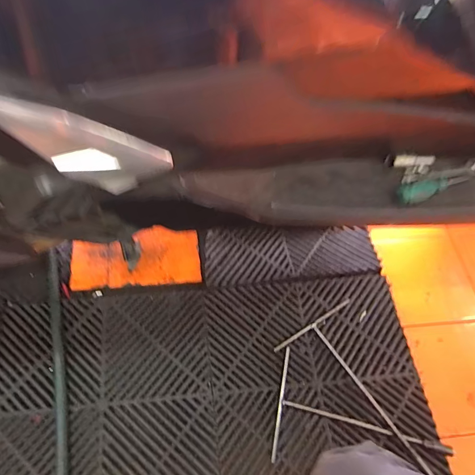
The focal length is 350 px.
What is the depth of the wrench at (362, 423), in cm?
63.8
